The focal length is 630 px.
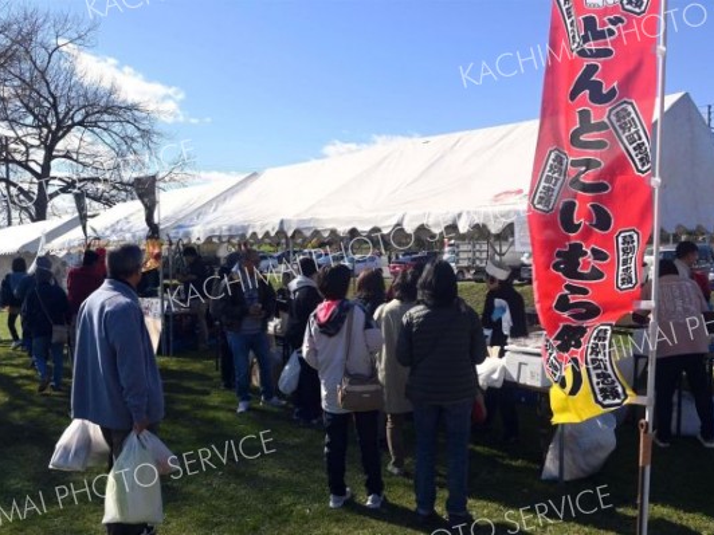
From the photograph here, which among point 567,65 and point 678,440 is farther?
point 678,440

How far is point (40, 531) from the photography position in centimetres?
421

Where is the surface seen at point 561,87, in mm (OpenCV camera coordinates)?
(1073, -943, 3326)

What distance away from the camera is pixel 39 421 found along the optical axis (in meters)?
6.75

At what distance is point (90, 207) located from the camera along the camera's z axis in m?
26.5

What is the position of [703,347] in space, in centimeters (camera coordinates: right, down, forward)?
(288, 67, 526)

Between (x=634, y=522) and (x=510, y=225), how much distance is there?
99.5 inches

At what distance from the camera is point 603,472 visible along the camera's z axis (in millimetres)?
4906

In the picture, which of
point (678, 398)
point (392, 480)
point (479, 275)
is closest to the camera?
point (392, 480)

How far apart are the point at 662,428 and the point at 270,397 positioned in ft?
13.0

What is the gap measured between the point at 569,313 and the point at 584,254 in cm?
31

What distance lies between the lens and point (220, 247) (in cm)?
1687

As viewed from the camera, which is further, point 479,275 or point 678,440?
point 479,275

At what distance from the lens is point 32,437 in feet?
20.3

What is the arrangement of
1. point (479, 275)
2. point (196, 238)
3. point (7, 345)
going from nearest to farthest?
point (196, 238), point (7, 345), point (479, 275)

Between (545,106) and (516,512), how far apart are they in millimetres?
2679

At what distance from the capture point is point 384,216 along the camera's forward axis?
625 centimetres

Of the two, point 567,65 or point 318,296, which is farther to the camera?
point 318,296

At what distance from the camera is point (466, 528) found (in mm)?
4010

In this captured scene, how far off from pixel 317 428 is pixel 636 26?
15.0 feet

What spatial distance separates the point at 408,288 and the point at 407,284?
0.10 feet

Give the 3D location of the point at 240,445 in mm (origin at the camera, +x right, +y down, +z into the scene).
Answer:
(-1069, 1644, 5846)

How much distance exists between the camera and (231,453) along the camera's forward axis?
5670 mm
